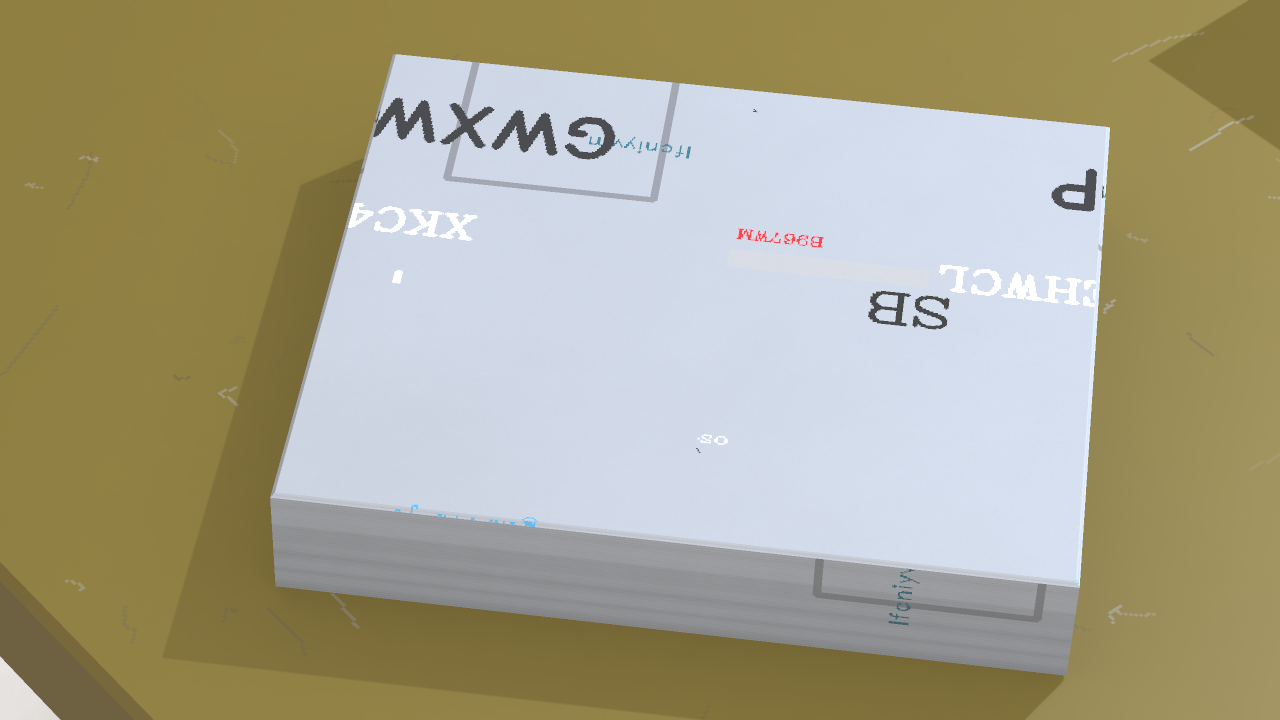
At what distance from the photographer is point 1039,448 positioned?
760 mm

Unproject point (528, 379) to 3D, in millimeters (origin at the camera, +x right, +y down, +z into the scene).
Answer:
(-22, 4, 770)

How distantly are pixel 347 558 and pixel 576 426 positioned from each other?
52 mm

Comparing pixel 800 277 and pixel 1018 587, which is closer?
pixel 1018 587

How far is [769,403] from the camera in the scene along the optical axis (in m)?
0.77

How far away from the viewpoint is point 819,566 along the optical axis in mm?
739

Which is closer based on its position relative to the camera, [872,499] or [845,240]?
[872,499]

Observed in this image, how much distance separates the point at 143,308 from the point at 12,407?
0.127ft

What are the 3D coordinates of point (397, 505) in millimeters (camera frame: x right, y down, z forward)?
(-46, 28, 744)

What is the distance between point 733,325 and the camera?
78.3cm

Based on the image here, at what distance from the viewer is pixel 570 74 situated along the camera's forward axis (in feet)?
2.75

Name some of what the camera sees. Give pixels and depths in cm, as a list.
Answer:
- box [706,365]: 77.4 cm

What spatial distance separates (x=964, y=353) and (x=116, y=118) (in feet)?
0.68

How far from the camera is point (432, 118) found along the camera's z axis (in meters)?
0.83

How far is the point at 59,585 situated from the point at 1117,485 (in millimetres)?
214

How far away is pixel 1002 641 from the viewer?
2.452 feet

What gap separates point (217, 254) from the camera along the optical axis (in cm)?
83.4
